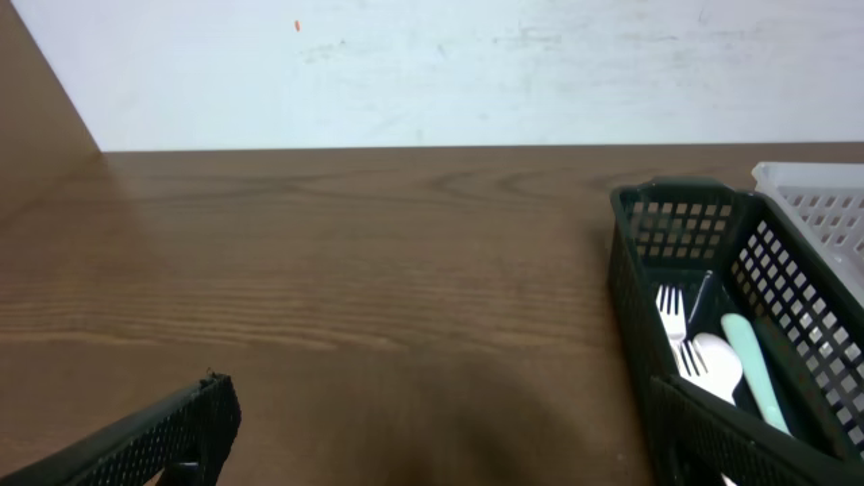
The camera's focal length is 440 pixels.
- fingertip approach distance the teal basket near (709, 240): 28 centimetres
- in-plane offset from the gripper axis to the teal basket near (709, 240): Right: 25 centimetres, then down: 10 centimetres
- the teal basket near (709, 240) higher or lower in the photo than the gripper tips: Higher
